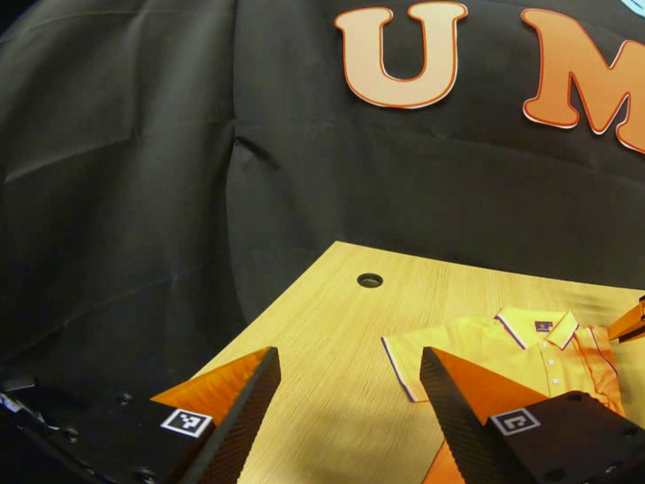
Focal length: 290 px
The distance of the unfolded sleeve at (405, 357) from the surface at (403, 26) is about 74 cm.
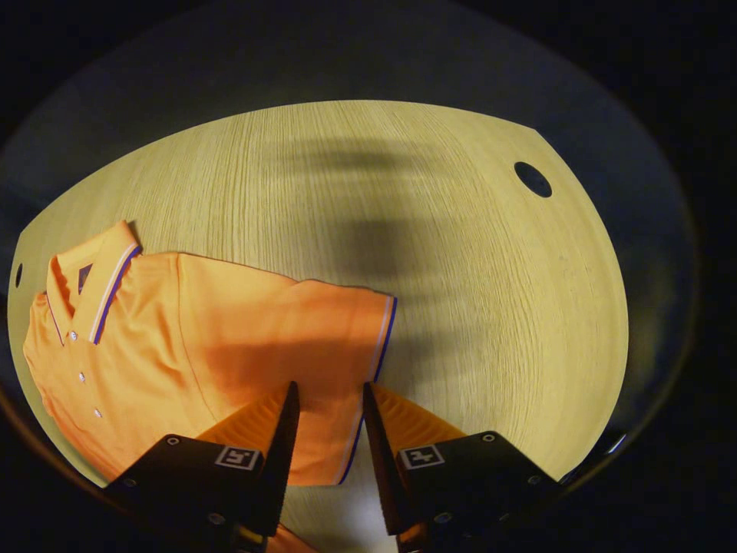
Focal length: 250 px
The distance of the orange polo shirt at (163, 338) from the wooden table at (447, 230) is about 22 cm.
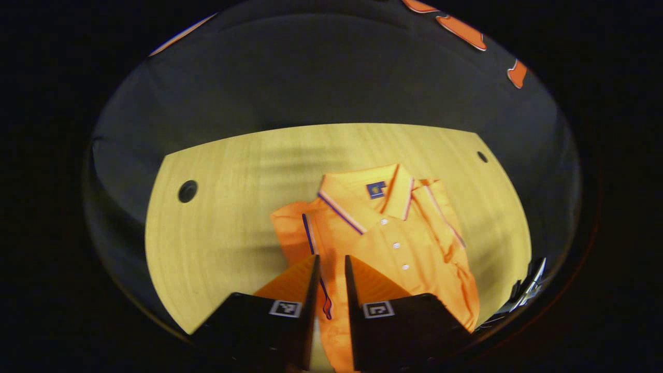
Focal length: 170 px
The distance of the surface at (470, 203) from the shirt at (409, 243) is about 21 cm.
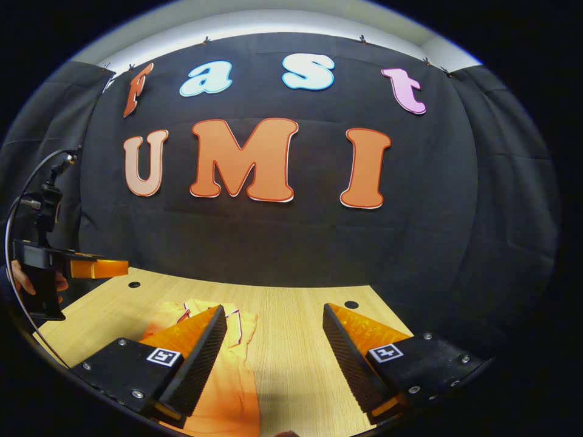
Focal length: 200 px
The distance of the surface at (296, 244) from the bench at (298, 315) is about 26 cm.
